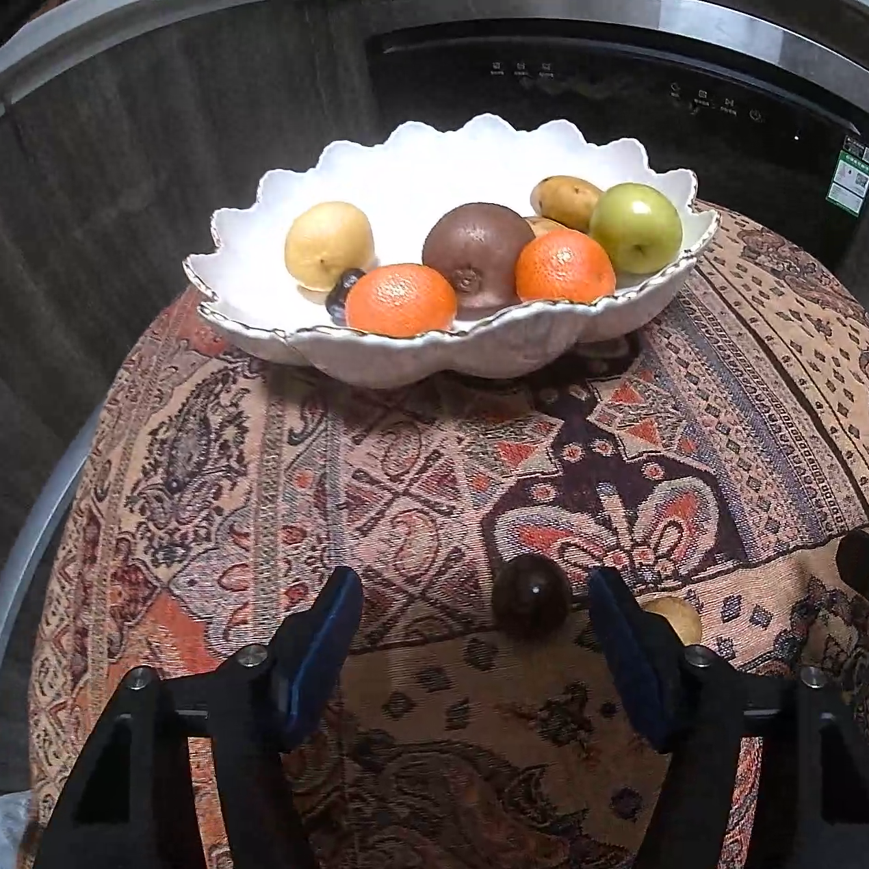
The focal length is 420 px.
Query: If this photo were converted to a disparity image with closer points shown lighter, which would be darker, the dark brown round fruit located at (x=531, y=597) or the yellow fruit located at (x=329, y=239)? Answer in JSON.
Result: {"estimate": "the yellow fruit"}
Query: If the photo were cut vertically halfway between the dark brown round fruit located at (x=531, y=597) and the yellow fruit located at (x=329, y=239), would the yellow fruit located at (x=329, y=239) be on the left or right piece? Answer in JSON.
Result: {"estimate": "left"}
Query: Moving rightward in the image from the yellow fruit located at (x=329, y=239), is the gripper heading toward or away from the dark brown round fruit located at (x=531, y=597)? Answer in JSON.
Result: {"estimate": "toward"}
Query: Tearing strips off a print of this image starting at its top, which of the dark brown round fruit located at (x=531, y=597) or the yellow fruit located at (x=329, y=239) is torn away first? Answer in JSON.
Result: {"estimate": "the yellow fruit"}
